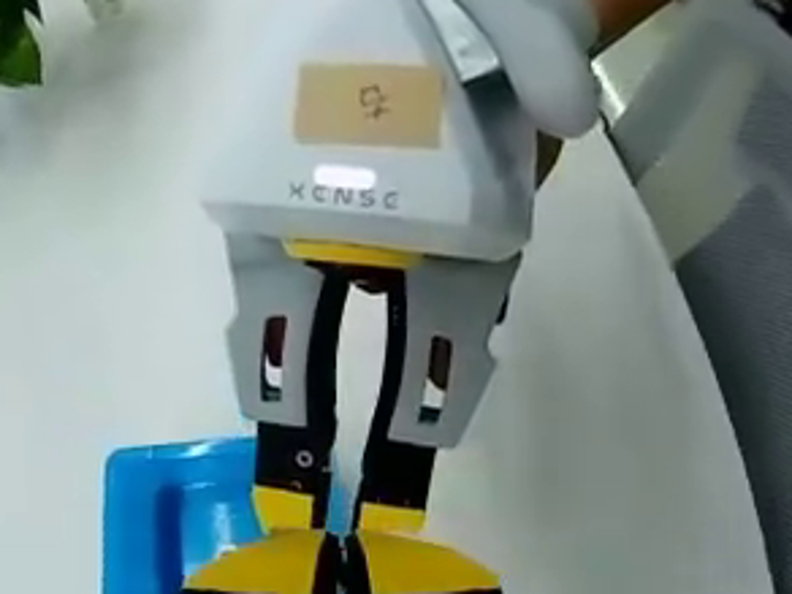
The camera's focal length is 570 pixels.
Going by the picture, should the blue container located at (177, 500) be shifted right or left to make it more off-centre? left
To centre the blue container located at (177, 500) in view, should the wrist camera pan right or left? left
